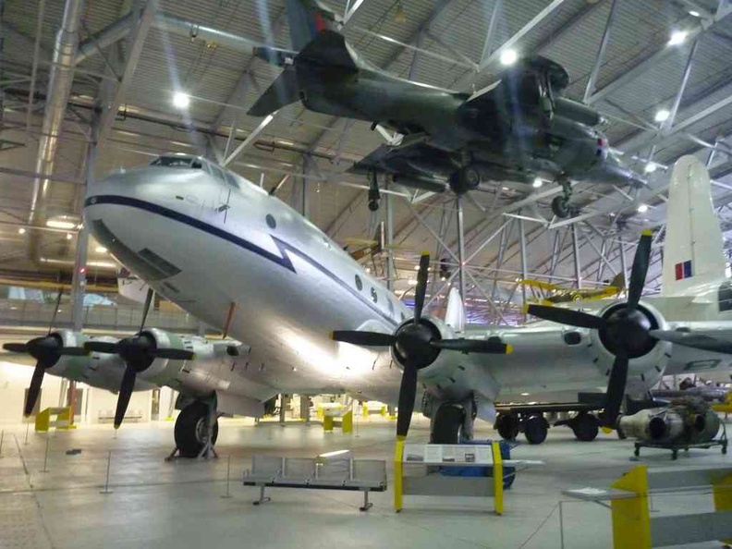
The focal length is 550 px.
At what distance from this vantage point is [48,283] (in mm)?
38656

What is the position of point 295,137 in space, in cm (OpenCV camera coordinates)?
(-318, -617, 2464)

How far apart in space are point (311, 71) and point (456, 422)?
8797 millimetres

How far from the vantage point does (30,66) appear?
19141 mm

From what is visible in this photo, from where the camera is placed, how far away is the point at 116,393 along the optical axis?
1448 centimetres

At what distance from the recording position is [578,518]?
7.22 metres

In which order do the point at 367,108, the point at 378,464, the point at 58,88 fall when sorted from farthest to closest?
the point at 58,88 → the point at 367,108 → the point at 378,464

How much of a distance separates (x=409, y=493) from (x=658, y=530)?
323 centimetres

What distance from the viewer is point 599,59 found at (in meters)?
16.7

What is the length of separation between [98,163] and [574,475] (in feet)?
79.4

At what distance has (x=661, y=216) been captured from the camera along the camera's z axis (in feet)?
121

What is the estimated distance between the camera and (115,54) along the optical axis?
17.7m

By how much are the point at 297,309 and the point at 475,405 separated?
4313mm

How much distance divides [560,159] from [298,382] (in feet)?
33.1

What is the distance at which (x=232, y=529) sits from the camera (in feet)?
21.5

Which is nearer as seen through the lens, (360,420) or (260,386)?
(260,386)

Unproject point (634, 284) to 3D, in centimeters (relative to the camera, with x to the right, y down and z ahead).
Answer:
(438, 16, 895)

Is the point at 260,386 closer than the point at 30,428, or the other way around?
the point at 260,386

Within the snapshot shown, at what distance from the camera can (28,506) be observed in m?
7.76

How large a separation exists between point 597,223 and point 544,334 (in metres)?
29.9

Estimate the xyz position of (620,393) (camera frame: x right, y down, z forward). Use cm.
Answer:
(398, 185, 856)

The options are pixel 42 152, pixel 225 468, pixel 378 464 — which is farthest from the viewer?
pixel 42 152
